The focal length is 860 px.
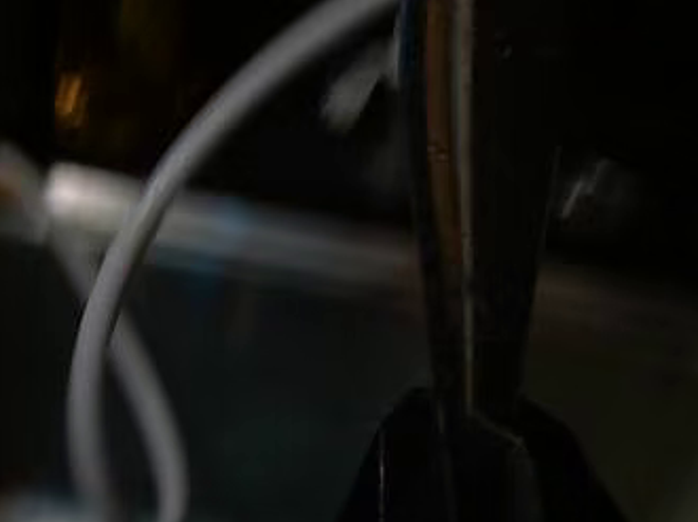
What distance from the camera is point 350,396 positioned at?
425 mm

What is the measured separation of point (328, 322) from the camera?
414mm

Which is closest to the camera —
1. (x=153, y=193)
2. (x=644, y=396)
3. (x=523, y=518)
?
(x=523, y=518)

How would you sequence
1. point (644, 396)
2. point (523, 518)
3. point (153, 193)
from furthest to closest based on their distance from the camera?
point (644, 396) → point (153, 193) → point (523, 518)

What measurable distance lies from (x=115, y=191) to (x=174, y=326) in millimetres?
72

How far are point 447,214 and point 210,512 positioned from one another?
40.0 cm

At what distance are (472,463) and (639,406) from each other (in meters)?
0.353

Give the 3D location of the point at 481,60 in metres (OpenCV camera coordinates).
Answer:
(0.014, -0.021, 0.090)

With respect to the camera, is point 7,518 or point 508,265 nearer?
point 508,265

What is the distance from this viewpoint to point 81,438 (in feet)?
0.995

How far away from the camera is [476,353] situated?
0.292 feet

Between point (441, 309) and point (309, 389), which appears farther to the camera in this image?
point (309, 389)

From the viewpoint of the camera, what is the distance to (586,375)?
1.338ft

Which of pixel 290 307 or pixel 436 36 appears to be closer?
pixel 436 36

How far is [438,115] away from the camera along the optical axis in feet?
0.302

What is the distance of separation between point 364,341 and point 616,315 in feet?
0.403

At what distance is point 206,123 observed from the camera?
1.016 ft

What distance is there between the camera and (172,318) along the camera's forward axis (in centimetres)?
41.9

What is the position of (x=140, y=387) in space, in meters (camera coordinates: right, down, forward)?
(-0.100, 0.061, 0.420)

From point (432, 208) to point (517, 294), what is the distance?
13 mm

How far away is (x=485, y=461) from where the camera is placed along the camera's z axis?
0.284 feet

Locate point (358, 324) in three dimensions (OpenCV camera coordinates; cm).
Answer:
(0.5, 3.0, 41.4)

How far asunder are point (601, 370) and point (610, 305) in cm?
3.3
